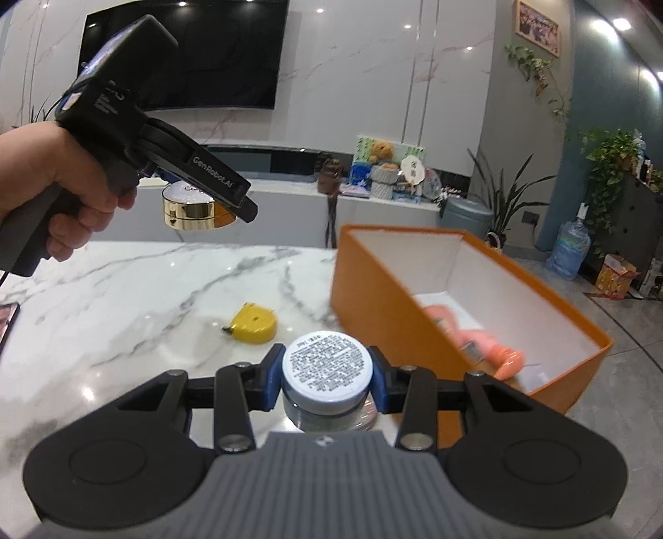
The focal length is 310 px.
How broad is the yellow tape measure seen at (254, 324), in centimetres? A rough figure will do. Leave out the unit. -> 5
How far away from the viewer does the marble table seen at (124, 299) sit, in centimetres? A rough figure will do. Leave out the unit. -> 38
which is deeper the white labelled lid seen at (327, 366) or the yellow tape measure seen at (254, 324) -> yellow tape measure
